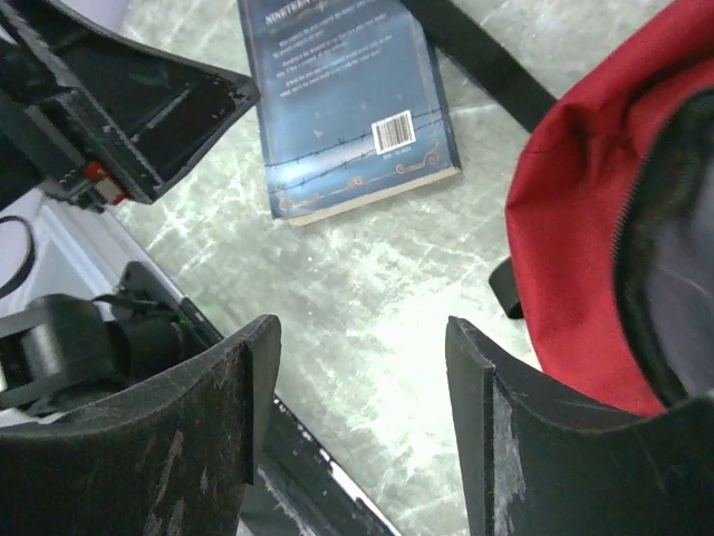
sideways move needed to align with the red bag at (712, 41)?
0.156 m right
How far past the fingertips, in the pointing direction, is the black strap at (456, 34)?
approximately 0.244 m
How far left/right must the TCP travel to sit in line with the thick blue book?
0.013 m left
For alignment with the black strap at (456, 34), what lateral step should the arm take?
0.055 m right
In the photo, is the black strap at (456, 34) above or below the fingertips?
above
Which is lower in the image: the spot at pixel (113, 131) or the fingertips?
the fingertips
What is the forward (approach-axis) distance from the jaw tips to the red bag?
approximately 0.138 m
